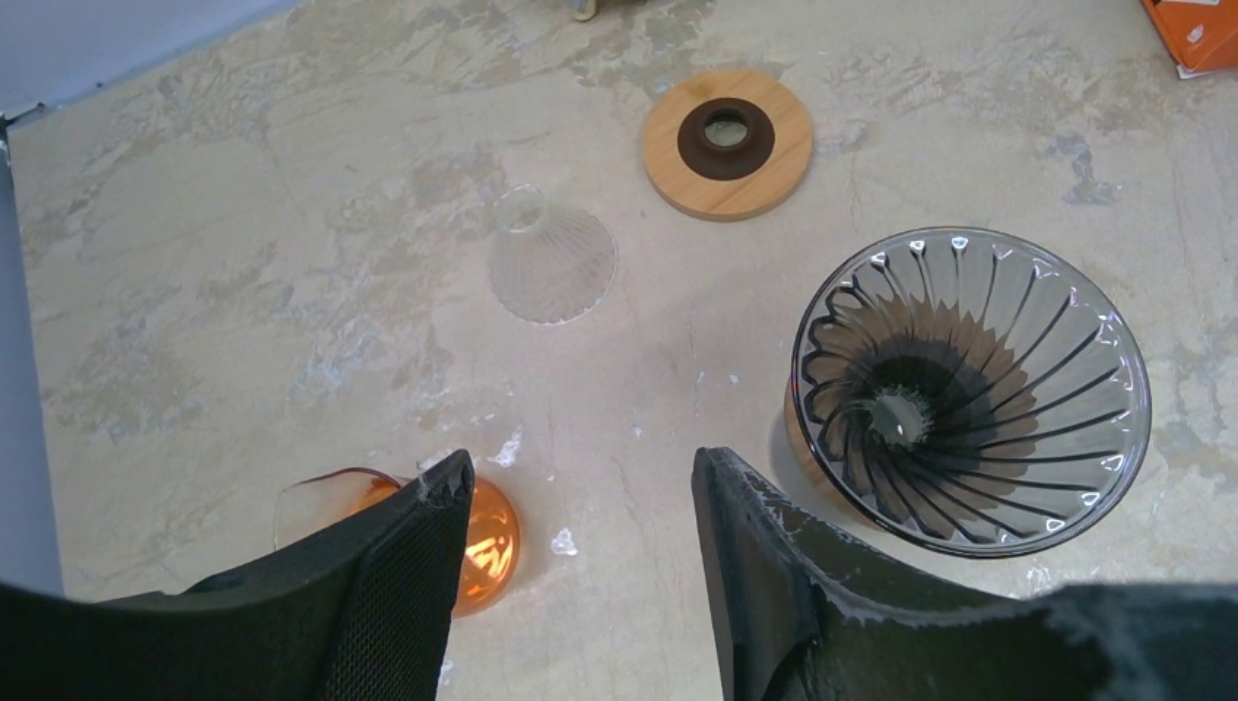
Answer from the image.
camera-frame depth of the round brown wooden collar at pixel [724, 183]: 17.3 inches
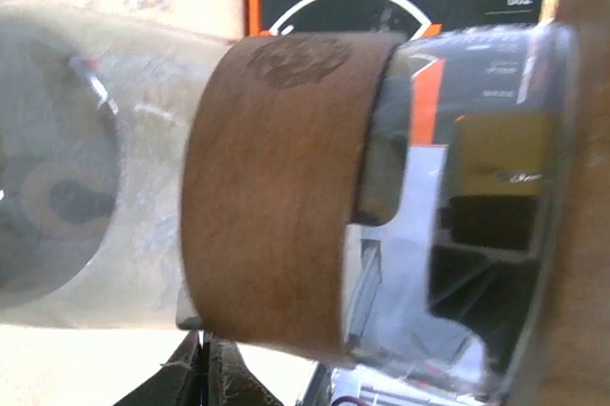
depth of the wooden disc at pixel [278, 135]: 3.3 inches
